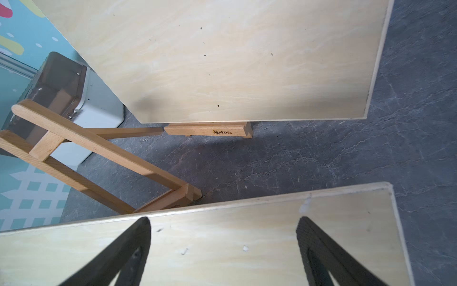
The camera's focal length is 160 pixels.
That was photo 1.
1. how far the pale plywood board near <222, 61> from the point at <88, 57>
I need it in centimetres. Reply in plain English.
It's about 29.2 centimetres.
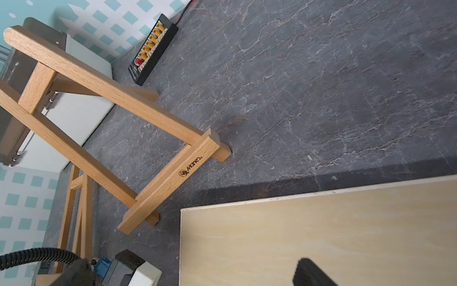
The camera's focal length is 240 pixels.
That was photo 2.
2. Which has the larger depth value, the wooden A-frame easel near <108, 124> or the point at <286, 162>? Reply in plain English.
My answer is the wooden A-frame easel near <108, 124>.
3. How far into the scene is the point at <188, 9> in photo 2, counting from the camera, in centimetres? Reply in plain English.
Close to 53.9 centimetres.
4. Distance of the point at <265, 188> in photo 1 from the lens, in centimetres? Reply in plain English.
Looks like 27.6 centimetres.
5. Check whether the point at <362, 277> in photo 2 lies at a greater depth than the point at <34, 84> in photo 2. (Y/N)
N
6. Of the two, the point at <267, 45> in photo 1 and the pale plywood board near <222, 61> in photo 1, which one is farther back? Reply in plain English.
Farther: the pale plywood board near <222, 61> in photo 1
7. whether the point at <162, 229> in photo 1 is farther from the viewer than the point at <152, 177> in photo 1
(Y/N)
N
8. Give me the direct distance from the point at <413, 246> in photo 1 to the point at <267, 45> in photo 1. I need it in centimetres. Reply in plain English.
About 26.0 centimetres, straight-line.
